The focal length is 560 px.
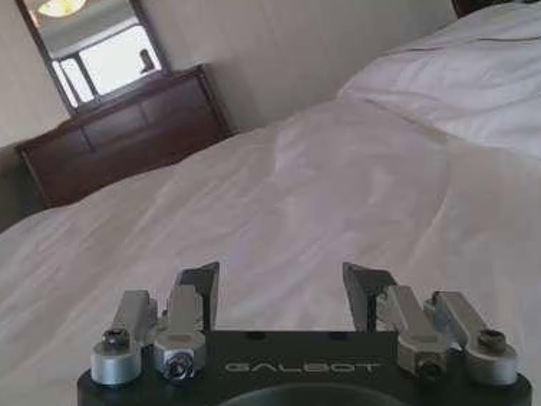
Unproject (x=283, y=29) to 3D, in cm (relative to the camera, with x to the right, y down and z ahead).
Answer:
(8.0, -108.2, 343.0)

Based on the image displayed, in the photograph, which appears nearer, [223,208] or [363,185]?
[363,185]

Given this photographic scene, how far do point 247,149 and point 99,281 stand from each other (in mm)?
599

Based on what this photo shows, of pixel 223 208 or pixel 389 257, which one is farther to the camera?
pixel 223 208

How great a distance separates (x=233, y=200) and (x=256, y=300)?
35.7 cm

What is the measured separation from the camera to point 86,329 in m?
0.619

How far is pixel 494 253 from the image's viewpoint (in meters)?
0.409

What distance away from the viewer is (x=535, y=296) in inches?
14.04

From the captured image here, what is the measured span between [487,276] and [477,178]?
0.216m

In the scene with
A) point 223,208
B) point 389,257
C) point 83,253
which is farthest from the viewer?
point 83,253

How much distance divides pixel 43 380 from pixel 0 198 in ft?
9.135

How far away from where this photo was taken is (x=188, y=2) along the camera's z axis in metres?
3.368

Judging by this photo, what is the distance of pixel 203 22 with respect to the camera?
11.163 feet

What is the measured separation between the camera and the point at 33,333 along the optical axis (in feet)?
2.202

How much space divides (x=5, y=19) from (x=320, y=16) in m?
1.960

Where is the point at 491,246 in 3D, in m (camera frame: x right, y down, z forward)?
(0.162, 0.031, 0.419)

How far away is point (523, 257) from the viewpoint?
396mm

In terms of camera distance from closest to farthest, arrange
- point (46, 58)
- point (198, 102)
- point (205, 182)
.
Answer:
1. point (205, 182)
2. point (198, 102)
3. point (46, 58)

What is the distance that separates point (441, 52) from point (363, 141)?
0.682 feet

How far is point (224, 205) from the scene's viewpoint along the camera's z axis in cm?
87.4

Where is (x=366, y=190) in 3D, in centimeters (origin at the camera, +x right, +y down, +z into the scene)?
(11.5, -1.6, 68.2)

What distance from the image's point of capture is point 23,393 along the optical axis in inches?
20.85

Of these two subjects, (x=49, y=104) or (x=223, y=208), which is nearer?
(x=223, y=208)
